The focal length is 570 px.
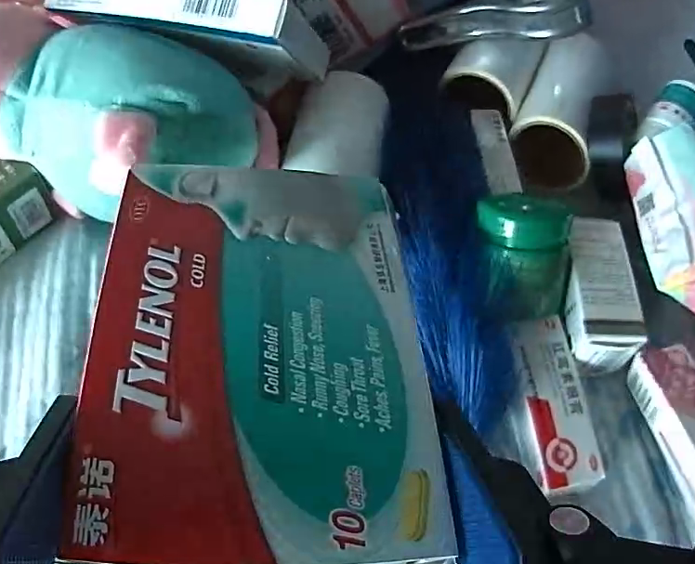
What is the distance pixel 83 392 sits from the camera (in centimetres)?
9.7

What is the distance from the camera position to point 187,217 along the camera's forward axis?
0.412ft

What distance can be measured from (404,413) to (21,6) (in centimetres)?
22.9

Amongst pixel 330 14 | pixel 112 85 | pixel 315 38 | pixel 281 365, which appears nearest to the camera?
pixel 281 365

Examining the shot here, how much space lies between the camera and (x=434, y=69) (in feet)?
0.97

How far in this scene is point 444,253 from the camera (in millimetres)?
224

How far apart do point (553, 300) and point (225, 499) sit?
169 millimetres

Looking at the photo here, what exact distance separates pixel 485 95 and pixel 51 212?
0.758 feet

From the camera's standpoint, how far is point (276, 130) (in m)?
0.25

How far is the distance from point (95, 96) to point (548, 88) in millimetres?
218

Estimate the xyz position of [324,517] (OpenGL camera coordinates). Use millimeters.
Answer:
(-3, -40, -92)

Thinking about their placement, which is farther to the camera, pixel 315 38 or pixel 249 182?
pixel 315 38

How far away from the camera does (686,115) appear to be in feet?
0.83

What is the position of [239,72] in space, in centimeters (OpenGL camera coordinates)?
(-4.7, 9.5, -24.4)

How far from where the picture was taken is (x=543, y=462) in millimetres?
195

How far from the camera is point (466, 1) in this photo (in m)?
0.29

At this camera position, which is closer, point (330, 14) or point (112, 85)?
point (112, 85)

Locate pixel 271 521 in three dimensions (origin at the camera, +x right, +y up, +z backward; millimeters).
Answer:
(-12, -40, -90)

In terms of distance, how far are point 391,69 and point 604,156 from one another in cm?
12.3

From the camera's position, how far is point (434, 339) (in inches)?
8.05

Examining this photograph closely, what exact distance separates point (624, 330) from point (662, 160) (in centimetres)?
7.9

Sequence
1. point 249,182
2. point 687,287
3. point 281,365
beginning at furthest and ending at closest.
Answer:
point 687,287
point 249,182
point 281,365

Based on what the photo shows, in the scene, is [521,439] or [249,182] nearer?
[249,182]
